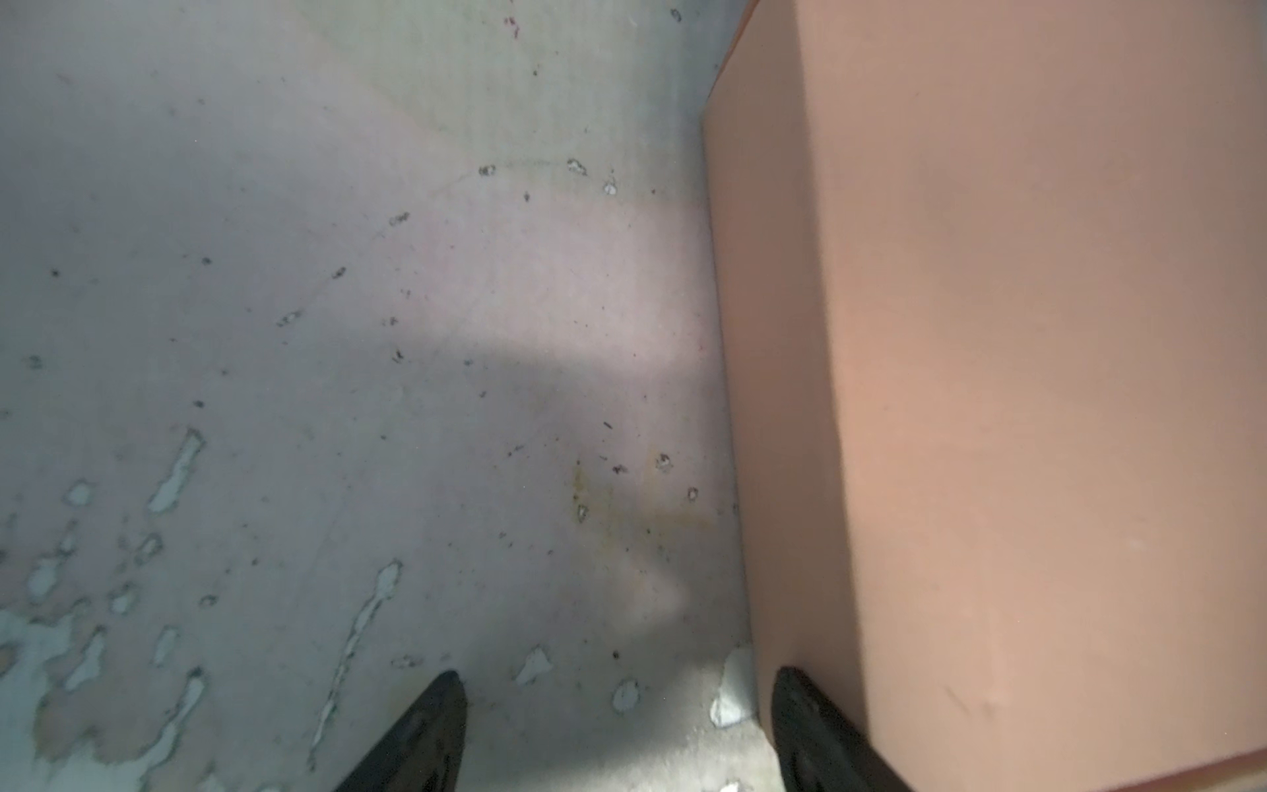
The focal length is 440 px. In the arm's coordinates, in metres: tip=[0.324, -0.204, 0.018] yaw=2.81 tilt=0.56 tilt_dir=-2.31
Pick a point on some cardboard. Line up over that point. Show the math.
Cardboard: at (987, 177)
Where the gripper would land: (599, 662)
Offset right in the picture ≈ 0.066 m
Offset up in the picture ≈ 0.096 m
Picture right, in the arm's axes = (cos(yaw), sin(yaw)) = (cos(2.81), sin(2.81)) = (-0.946, 0.326)
Picture up, in the arm's axes = (-sin(yaw), cos(yaw)) = (-0.326, -0.946)
Move = offset right * picture right + offset up * picture up = 0.066 * (-0.946, 0.326) + 0.096 * (-0.326, -0.946) = (-0.094, -0.069) m
Target = tip + move = (0.324, -0.204) + (-0.094, -0.069) = (0.230, -0.273) m
Distance to move = sqrt((-0.094)^2 + (-0.069)^2) = 0.117 m
Lined up already (within 0.02 m)? 0.117 >= 0.02, so no
